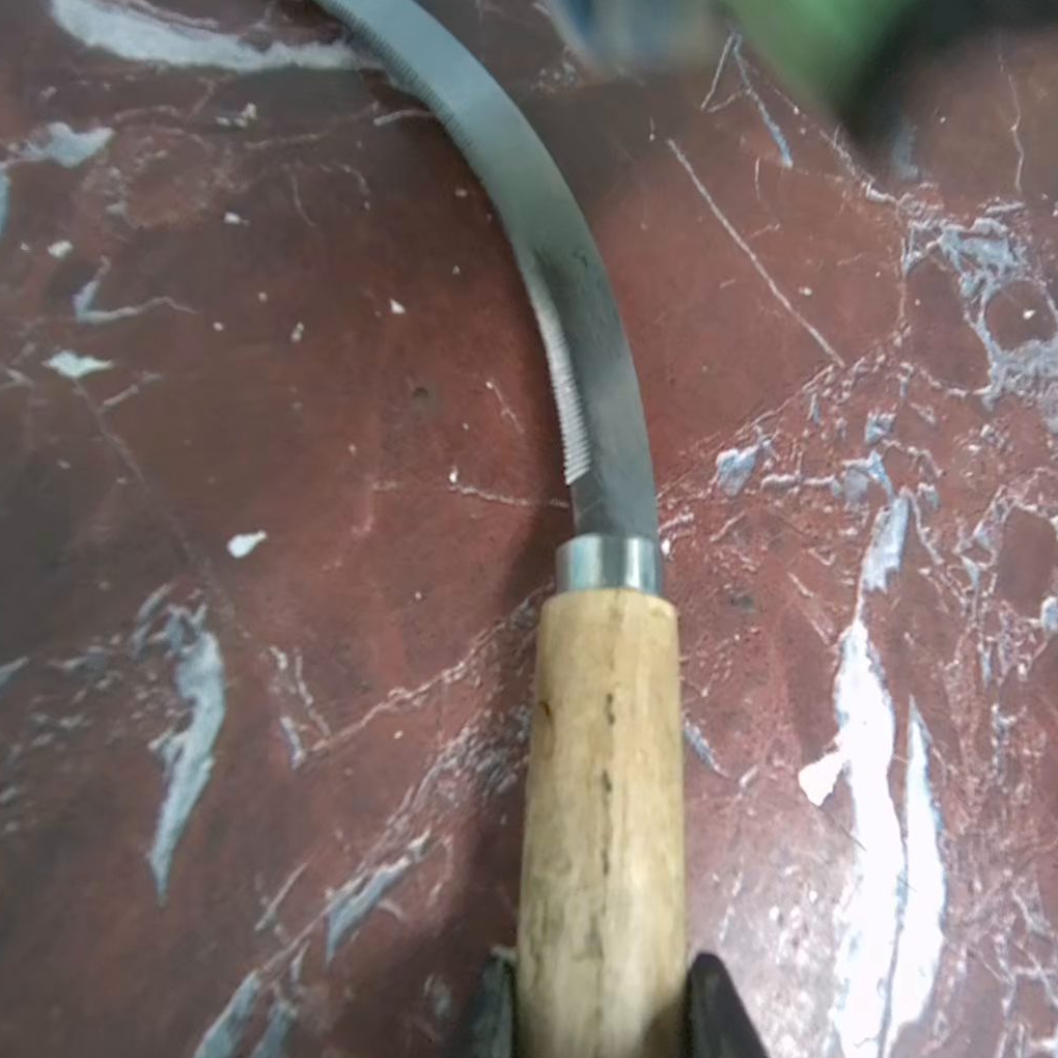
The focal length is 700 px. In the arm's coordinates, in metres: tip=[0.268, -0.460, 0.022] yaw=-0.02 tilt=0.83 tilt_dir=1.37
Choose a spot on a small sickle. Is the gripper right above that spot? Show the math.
Small sickle: pixel (604, 742)
Going straight down, the gripper lands at: (600, 982)
Offset right in the picture ≈ -0.002 m
Offset up in the picture ≈ 0.028 m
Picture right, in the arm's axes = (cos(yaw), sin(yaw)) = (cos(-0.02), sin(-0.02)) = (1.000, -0.020)
Picture up, in the arm's axes = (-sin(yaw), cos(yaw)) = (0.020, 1.000)
Move = offset right × picture right + offset up × picture up = -0.002 × (1.000, -0.020) + 0.028 × (0.020, 1.000) = (-0.001, 0.028) m
Goal = tip + move = (0.268, -0.460) + (-0.001, 0.028) = (0.267, -0.432) m
Distance to move = √((-0.001)² + 0.028²) = 0.028 m
Lined up (within 0.02 m)? 0.028 ≥ 0.02, so no
